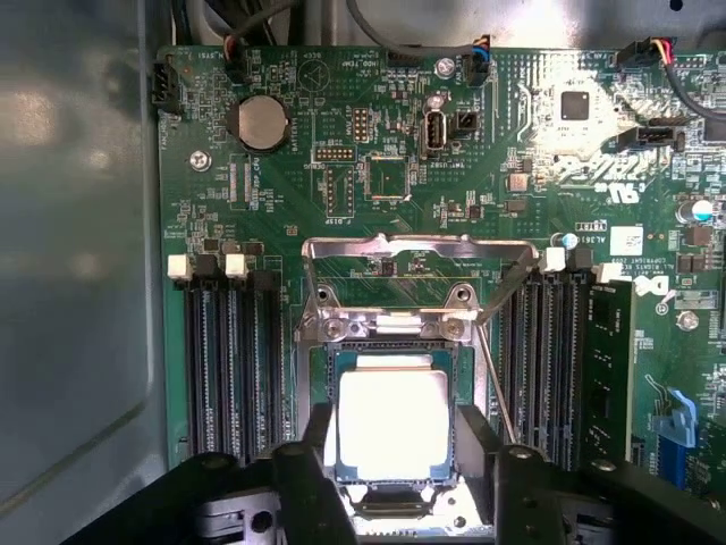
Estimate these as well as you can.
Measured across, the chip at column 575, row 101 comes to 1.1 cm.
